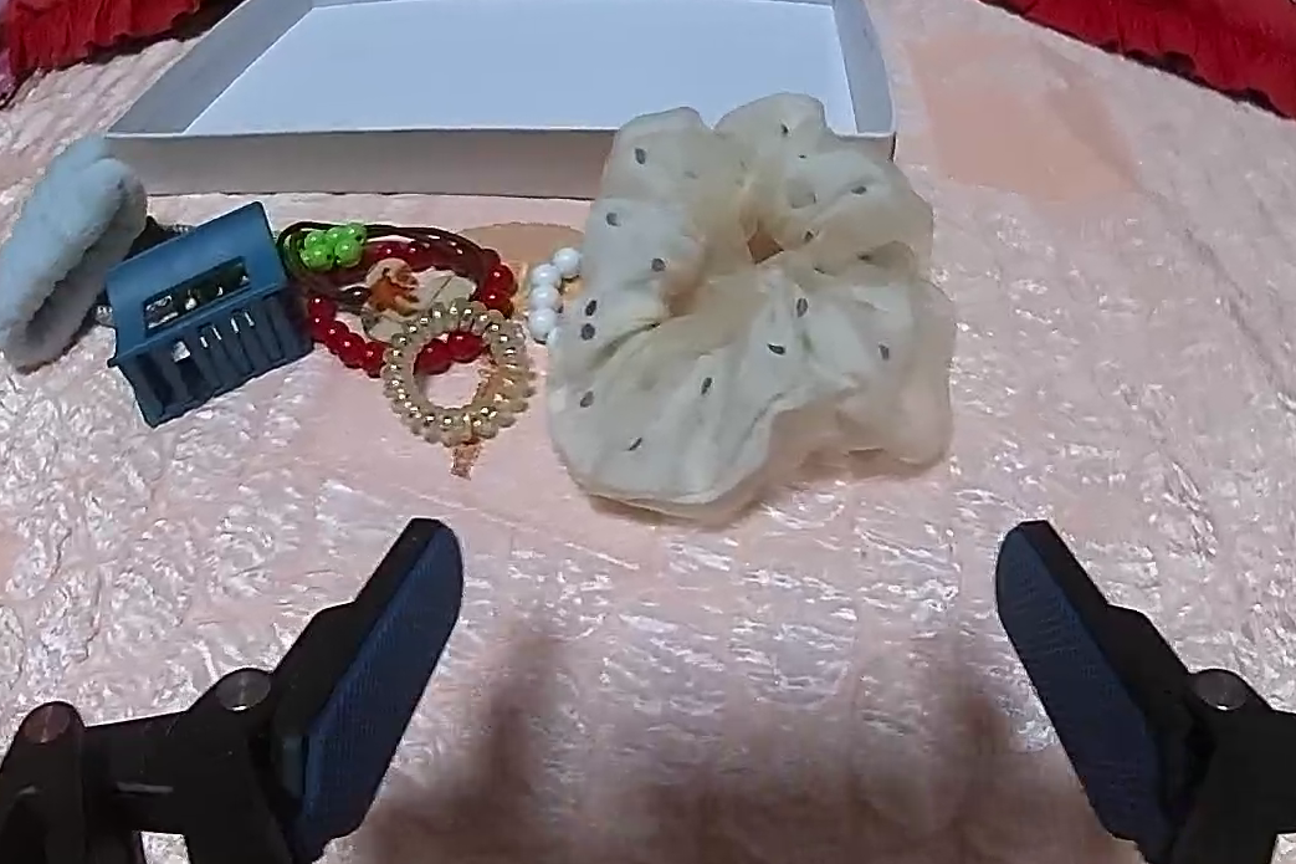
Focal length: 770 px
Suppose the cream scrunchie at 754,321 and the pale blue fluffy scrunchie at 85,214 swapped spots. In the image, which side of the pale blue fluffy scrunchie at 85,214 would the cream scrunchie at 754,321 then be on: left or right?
left

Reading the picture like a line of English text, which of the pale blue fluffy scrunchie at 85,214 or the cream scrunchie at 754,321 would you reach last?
the cream scrunchie

